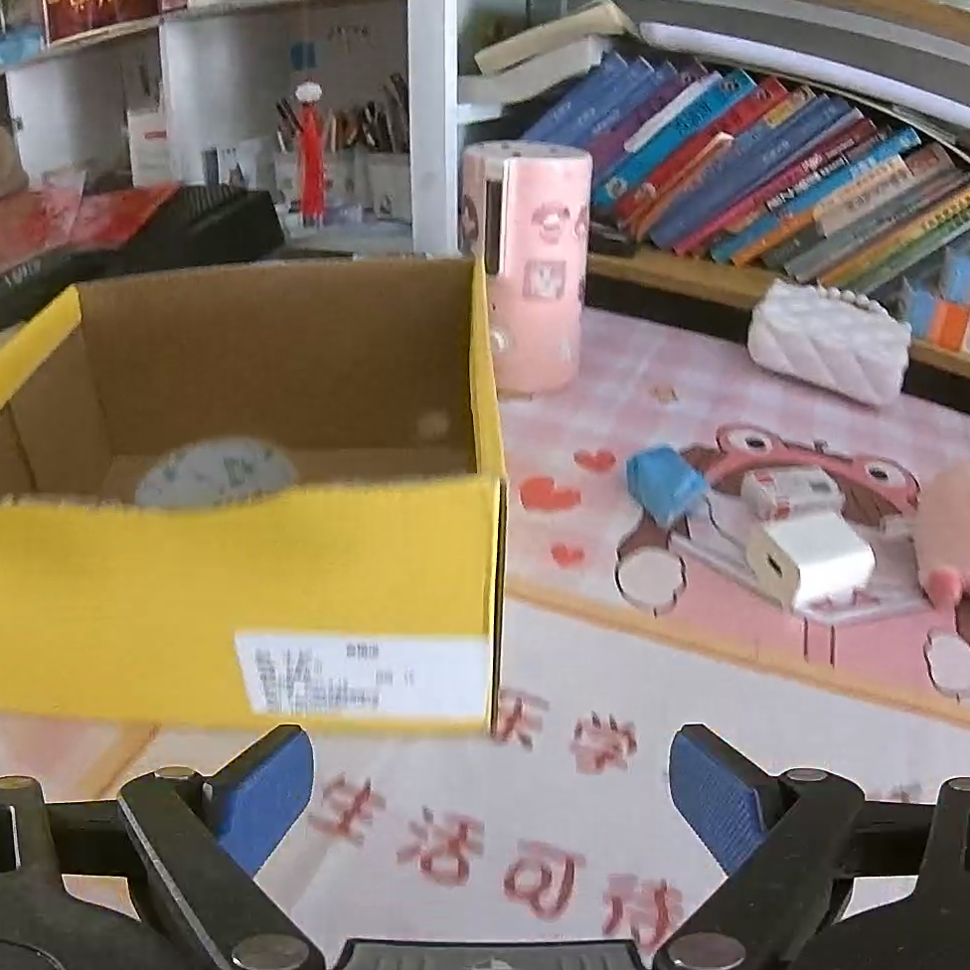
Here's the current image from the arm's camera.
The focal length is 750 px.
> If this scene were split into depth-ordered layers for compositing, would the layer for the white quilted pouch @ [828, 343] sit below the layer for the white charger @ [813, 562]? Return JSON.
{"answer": "yes"}
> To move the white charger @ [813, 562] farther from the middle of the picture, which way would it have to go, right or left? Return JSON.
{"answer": "right"}
